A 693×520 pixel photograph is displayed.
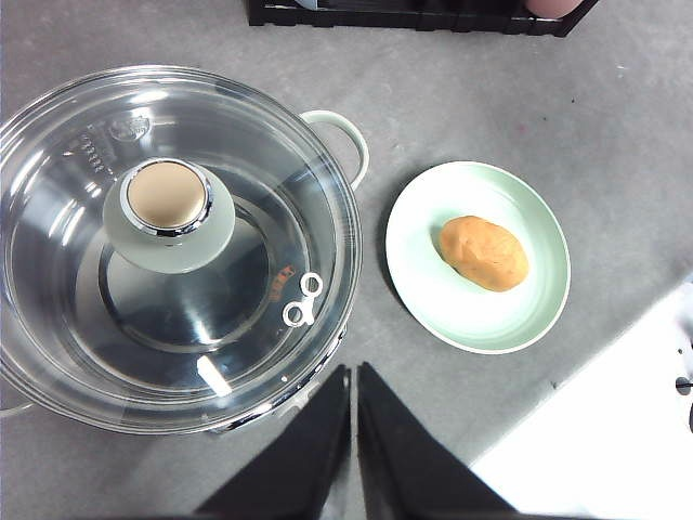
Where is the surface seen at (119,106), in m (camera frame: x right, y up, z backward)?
(-0.165, 0.104, -0.338)

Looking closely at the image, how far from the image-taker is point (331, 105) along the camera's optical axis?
53.7 centimetres

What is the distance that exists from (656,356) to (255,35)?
0.561 metres

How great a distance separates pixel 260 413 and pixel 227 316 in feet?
0.442

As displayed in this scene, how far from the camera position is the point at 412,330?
48.8 centimetres

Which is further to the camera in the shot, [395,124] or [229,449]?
[395,124]

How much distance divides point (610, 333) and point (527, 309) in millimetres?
100

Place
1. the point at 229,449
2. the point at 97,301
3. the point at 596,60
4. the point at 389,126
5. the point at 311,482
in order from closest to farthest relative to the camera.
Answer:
1. the point at 311,482
2. the point at 97,301
3. the point at 229,449
4. the point at 389,126
5. the point at 596,60

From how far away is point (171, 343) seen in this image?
39.8cm

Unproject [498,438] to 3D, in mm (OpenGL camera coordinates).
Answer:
(133, -172, -474)

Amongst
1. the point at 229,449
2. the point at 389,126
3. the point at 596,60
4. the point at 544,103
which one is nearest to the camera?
the point at 229,449

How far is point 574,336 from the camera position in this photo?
527 mm

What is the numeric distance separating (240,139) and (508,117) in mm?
345

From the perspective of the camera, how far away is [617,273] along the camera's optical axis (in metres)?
0.562

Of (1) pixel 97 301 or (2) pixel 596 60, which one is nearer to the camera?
(1) pixel 97 301

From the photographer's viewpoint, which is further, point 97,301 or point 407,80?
point 407,80

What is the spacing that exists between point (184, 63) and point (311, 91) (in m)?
0.132

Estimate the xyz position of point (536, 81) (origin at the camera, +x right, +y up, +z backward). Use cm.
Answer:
(21.9, 22.0, -61.4)

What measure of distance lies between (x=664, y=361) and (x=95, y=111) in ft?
1.928

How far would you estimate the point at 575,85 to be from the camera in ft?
2.060

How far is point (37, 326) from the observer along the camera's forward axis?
30.9 cm

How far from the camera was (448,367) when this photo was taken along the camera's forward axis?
48.5 cm

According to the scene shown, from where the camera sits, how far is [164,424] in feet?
0.932
